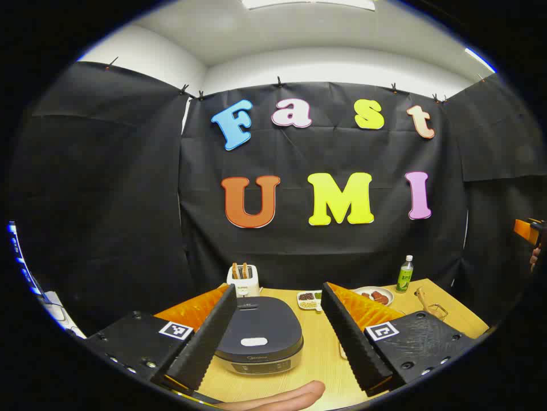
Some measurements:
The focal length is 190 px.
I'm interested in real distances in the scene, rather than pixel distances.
The spot at (281, 224) is how far from the spot at (259, 176)?
The estimated distance from the spot at (281, 224) to the spot at (259, 176) is 31.3 centimeters.

Check: the spot at (184, 272) nearer than 70 centimeters to camera? Write 1 for yes and 0 for no.
0

Let me know the depth of the spot at (369, 248).
In camera coordinates, the spot at (369, 248) has a depth of 83.6 centimeters.

Q: distance between the spot at (369, 248) and the spot at (184, 272)?
The estimated distance from the spot at (184, 272) to the spot at (369, 248) is 106.5 centimeters.

Depth of the spot at (336, 259) from the viewer?
From where the picture was taken, the spot at (336, 259) is about 86.8 centimeters away.

